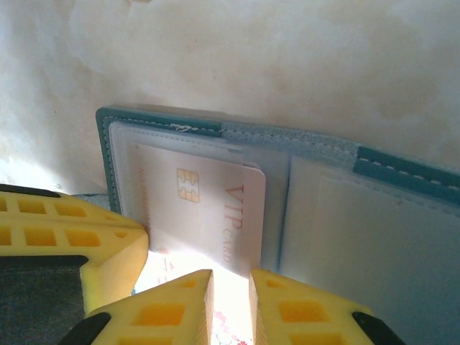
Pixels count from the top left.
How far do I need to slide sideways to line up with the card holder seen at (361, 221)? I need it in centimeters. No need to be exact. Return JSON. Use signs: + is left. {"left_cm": -3}
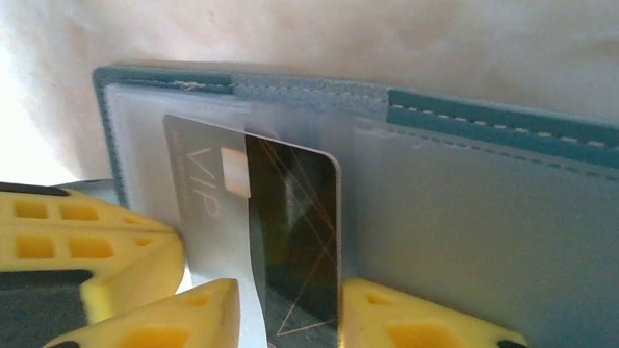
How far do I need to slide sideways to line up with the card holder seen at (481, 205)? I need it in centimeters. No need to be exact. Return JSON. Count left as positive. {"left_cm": -3}
